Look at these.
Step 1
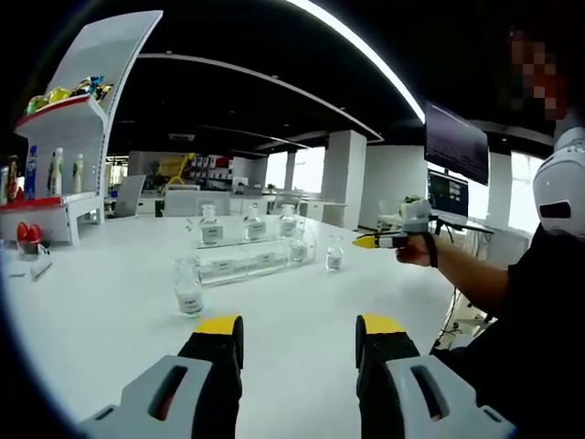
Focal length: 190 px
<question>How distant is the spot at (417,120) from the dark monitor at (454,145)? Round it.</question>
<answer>11 feet.</answer>
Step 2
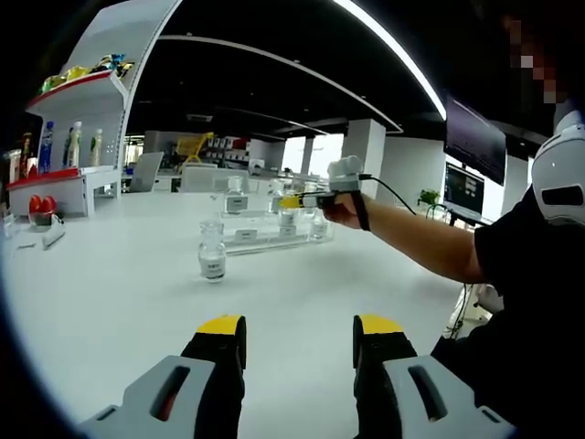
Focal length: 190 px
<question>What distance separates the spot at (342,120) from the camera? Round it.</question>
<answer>15 feet.</answer>
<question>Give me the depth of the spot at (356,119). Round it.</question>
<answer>14 feet.</answer>
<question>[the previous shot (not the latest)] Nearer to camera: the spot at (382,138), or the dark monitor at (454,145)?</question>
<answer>The dark monitor at (454,145).</answer>
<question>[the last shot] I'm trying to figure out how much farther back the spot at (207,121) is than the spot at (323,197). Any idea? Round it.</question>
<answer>15 feet.</answer>
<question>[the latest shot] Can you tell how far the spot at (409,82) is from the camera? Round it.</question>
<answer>7 feet.</answer>
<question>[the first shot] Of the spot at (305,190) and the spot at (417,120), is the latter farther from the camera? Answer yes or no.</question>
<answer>No.</answer>
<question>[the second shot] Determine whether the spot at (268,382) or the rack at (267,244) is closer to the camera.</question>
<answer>The spot at (268,382).</answer>
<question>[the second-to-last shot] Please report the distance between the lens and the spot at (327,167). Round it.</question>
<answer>16 feet.</answer>
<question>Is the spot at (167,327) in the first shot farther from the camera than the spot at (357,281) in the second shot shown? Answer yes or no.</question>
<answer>No.</answer>
